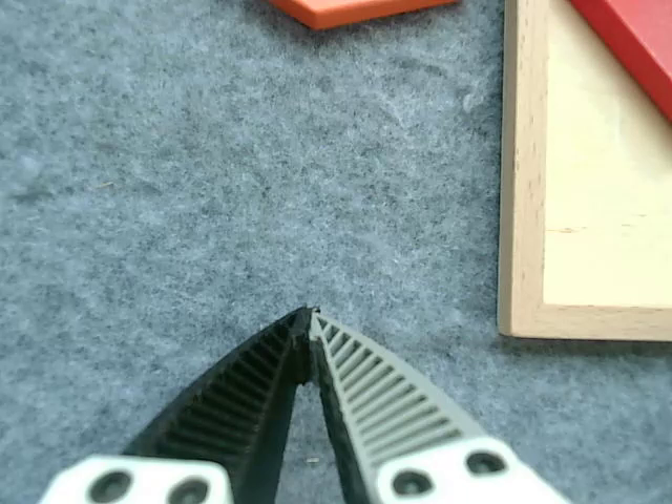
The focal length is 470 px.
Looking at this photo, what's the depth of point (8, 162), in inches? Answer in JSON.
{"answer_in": 4.9}
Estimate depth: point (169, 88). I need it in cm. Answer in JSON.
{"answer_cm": 13.0}
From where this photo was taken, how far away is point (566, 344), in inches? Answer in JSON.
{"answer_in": 5.4}
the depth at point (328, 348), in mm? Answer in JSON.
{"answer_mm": 109}
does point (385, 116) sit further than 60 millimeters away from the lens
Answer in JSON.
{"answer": true}
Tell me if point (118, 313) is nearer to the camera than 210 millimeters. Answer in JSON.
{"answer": true}
